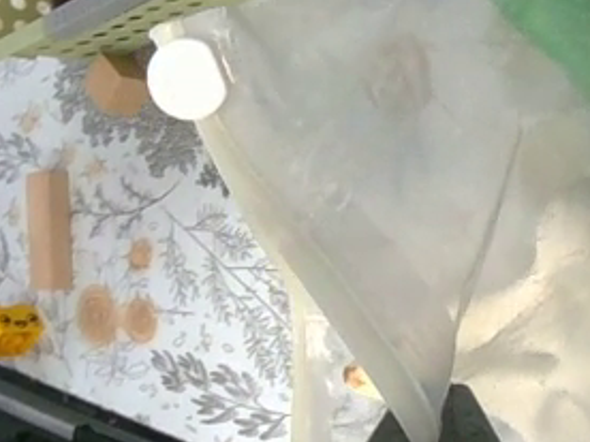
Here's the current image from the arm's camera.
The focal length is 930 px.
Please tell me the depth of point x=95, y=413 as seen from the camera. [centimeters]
59.7
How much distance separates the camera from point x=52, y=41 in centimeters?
51.8
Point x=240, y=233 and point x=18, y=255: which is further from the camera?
point x=18, y=255
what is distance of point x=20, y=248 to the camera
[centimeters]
65.1
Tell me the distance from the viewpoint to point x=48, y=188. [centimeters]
62.0
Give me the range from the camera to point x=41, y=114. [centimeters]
63.9
